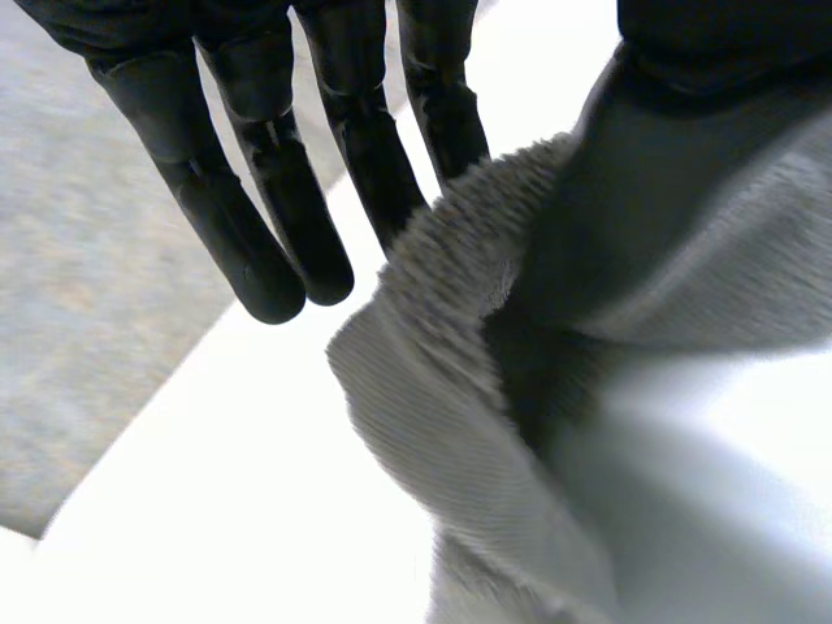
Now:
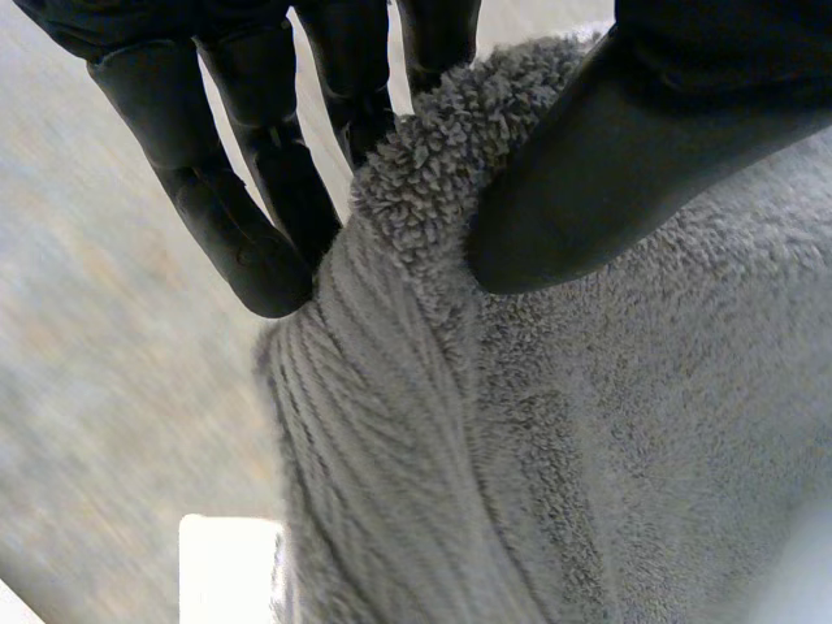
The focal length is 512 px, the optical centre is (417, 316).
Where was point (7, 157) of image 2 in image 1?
out of view
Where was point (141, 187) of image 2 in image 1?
out of view
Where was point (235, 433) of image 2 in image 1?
[32, 265]
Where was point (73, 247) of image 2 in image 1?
out of view
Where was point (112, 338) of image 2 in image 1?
out of view
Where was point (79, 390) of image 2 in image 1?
out of view
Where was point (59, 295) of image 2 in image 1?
out of view
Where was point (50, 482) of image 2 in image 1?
out of view
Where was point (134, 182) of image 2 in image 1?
out of view
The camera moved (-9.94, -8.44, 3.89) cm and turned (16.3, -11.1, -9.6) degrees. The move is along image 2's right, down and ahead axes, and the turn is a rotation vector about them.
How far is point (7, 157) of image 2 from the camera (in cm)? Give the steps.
Match in image 1: out of view, so can't triangulate
Depth: about 53.0 cm
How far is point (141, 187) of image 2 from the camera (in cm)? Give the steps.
Match in image 1: out of view, so can't triangulate
Depth: about 56.9 cm
